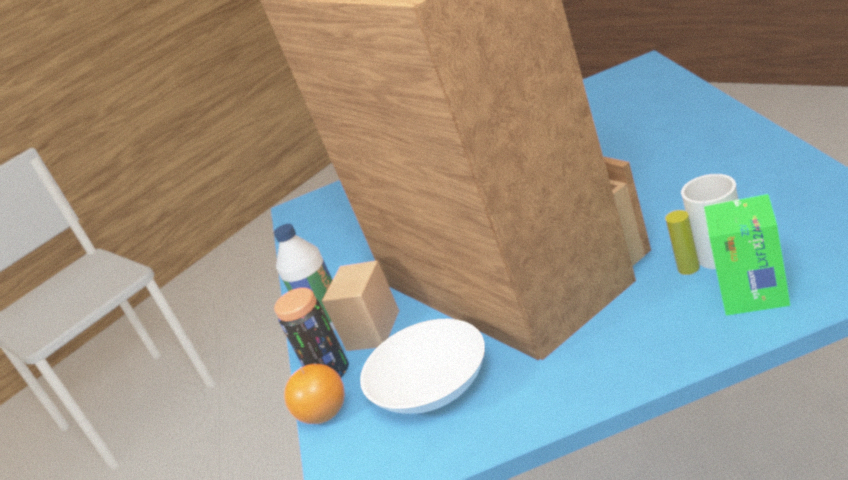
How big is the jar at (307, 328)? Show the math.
Physical size ≈ 11.3 cm
Edge pixels: (289, 291), (326, 365)
Size in pixels = sqrt((326 - 289)^2 + (365 - 291)^2) = 83 px
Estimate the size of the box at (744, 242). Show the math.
Physical size ≈ 13.5 cm
Edge pixels: (738, 200), (756, 310)
Size in pixels = sqrt((756 - 738)^2 + (310 - 200)^2) = 111 px
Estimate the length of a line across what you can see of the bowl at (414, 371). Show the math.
Physical size ≈ 16.4 cm
Edge pixels: (367, 395), (482, 338)
Size in pixels = sqrt((482 - 367)^2 + (395 - 338)^2) = 128 px
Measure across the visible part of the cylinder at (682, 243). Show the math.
Physical size ≈ 9.0 cm
Edge pixels: (675, 210), (690, 274)
Size in pixels = sqrt((690 - 675)^2 + (274 - 210)^2) = 66 px
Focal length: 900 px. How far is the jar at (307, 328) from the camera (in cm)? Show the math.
Depth = focal length * physical size / size in pixels = 900 * 11.3 / 83 = 122.5 cm
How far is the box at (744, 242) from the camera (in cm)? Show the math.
Depth = focal length * physical size / size in pixels = 900 * 13.5 / 111 = 109.5 cm
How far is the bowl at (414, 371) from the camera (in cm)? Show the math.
Depth = focal length * physical size / size in pixels = 900 * 16.4 / 128 = 115.3 cm
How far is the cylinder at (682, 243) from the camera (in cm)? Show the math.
Depth = focal length * physical size / size in pixels = 900 * 9.0 / 66 = 122.7 cm
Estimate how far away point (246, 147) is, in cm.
380.2
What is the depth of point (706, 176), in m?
1.167
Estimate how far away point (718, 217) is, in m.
1.057
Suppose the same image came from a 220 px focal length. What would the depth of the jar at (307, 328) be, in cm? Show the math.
Depth = focal length * physical size / size in pixels = 220 * 11.3 / 83 = 30.0 cm
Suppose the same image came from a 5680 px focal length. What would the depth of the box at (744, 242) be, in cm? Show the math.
Depth = focal length * physical size / size in pixels = 5680 * 13.5 / 111 = 690.8 cm
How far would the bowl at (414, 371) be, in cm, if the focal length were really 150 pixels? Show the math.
Depth = focal length * physical size / size in pixels = 150 * 16.4 / 128 = 19.2 cm
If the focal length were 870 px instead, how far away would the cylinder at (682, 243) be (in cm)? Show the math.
Depth = focal length * physical size / size in pixels = 870 * 9.0 / 66 = 118.6 cm
